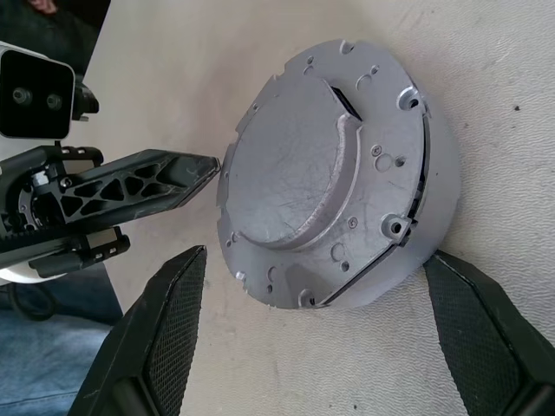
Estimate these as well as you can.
[request] If the lid were picked up and set down at the housing, which way would it have moved across the image: left or right?
[reply] right
[request] Based on the image, is the lid less than 6.3 centimetres across?
[reply] no
